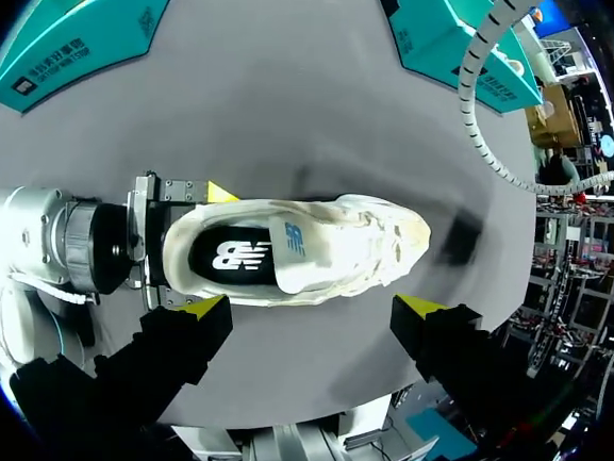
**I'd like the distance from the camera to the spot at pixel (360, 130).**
~27.1 cm

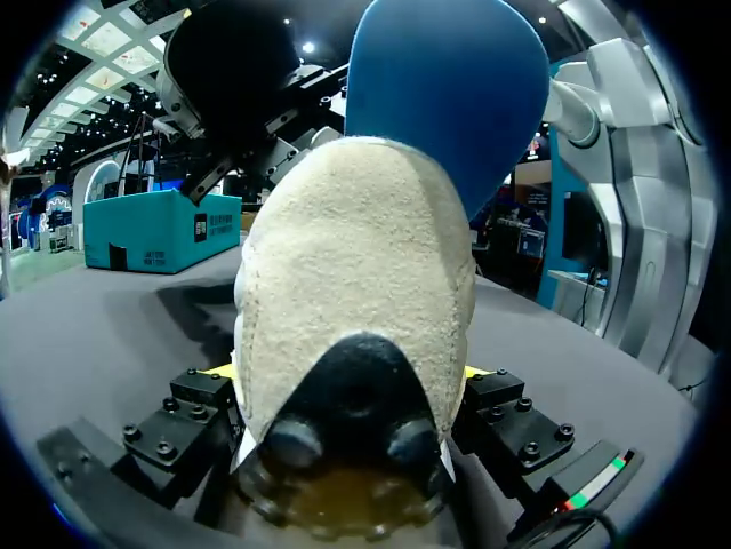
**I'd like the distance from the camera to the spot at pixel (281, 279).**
~6.4 cm

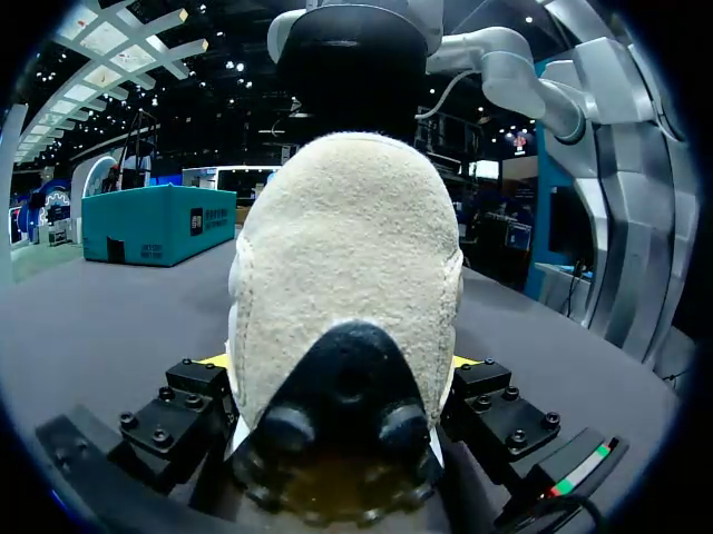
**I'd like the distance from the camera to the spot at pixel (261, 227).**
~6.2 cm

